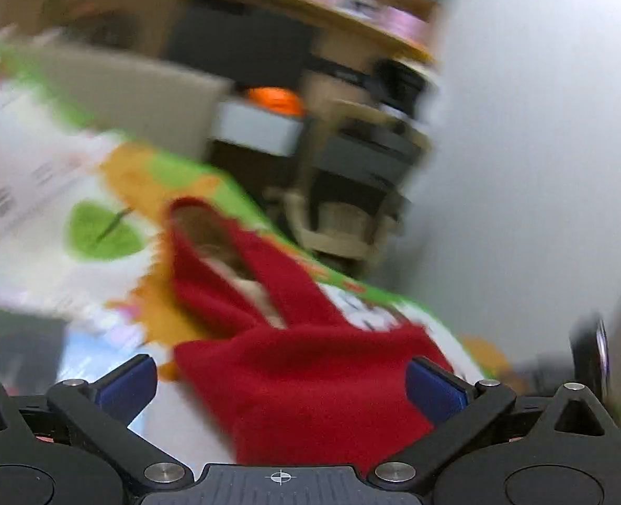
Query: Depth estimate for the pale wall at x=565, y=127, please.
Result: 0.99 m.
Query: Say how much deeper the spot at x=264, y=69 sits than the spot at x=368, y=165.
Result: About 0.41 m further away.
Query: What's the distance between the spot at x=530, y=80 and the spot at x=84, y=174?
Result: roughly 1.42 m
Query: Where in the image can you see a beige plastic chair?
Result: x=346, y=226
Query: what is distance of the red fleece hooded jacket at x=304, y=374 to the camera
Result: I'd estimate 0.32 m.
